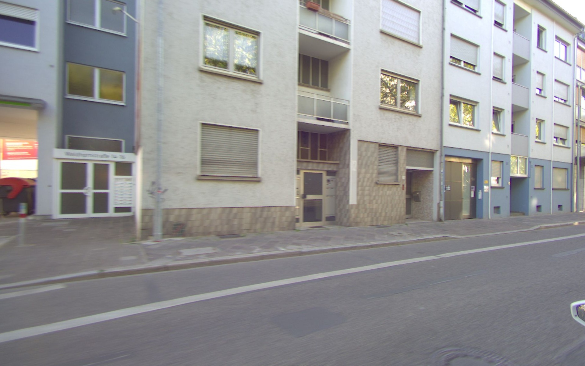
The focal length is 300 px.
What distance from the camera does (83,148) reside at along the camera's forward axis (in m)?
11.1

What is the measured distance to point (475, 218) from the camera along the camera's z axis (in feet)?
47.7

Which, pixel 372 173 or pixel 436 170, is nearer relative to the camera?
pixel 372 173

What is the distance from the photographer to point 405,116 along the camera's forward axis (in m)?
12.7

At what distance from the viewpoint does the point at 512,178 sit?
61.3 ft

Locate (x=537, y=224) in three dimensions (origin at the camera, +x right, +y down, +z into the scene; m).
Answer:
(11.14, 1.75, 13.74)

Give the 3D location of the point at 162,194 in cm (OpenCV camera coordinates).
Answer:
(-344, 23, 783)

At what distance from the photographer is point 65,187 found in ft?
35.8

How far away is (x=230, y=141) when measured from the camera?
8828 mm

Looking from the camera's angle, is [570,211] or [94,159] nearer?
[94,159]

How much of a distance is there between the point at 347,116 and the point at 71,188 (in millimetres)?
10469

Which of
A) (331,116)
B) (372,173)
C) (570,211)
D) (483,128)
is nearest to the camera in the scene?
(331,116)

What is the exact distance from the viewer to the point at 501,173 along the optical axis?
1662 centimetres

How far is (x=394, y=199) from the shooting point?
488 inches

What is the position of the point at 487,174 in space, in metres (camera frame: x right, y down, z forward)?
(10.24, -0.53, 15.91)

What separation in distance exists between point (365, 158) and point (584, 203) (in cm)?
2303

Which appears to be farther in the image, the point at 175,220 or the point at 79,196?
the point at 79,196

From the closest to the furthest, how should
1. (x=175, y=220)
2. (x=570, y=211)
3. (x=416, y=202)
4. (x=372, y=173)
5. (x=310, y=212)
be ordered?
(x=175, y=220)
(x=372, y=173)
(x=310, y=212)
(x=416, y=202)
(x=570, y=211)

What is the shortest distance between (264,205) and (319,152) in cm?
424

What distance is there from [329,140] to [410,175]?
5234 millimetres

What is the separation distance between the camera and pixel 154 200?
744 cm

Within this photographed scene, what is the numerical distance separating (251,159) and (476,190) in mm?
12710

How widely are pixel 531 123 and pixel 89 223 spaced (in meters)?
23.4
